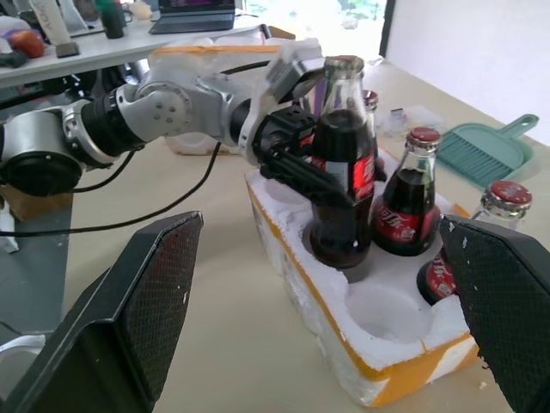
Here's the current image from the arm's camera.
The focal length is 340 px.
Find the real distance, not the image one, between point x=143, y=126 and point x=491, y=188. Round it. 29 cm
Along the viewing direction, how far away is point x=491, y=188? Round it. 24 cm
Nearer to camera: point x=143, y=126, or point x=146, y=379? Point x=146, y=379
Tell me the distance between the camera and point x=525, y=341. Round it. 7 cm
Guess how far point x=331, y=139 is from the lens. Round it. 25 cm
is point x=12, y=378 further away than 20 cm from cam
Write 1 for yes and 0 for no. 1
depth from camera for point x=377, y=247
Round it. 34 cm
